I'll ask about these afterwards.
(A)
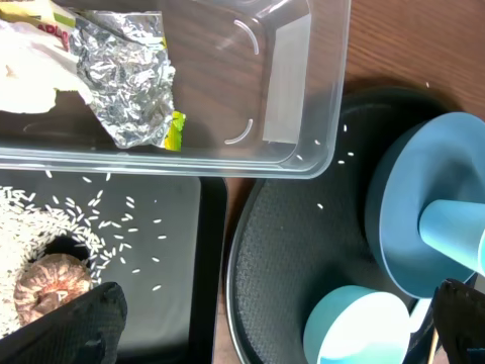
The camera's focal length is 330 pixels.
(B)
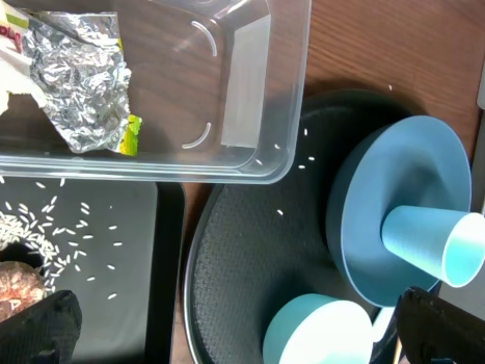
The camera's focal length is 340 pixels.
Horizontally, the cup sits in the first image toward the right.
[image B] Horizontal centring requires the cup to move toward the left.
